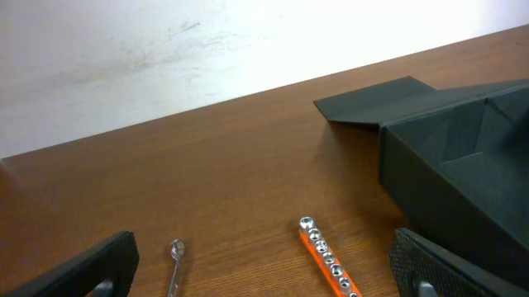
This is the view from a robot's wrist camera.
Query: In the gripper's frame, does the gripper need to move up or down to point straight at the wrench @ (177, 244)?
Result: down
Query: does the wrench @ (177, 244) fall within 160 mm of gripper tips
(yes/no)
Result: no
